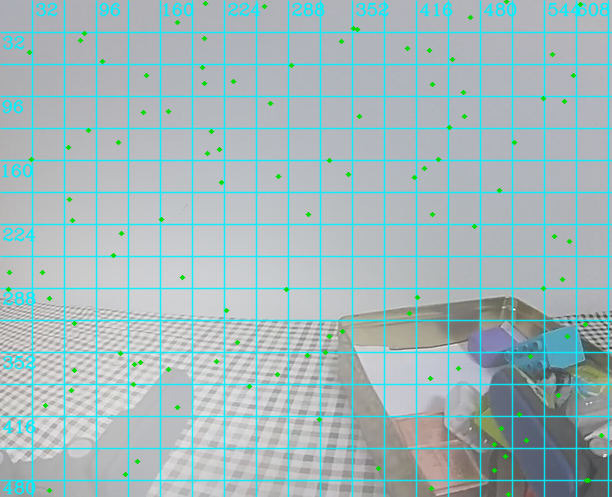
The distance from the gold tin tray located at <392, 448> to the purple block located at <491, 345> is 182 mm.
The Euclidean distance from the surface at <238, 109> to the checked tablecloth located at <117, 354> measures 334 mm.
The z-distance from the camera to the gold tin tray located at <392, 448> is 195 mm.
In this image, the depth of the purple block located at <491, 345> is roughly 315 mm.
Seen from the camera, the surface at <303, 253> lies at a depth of 436 mm.
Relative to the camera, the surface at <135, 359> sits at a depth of 381 mm.
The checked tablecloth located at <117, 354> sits 389 mm from the camera.
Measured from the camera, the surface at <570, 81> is 357 mm away.
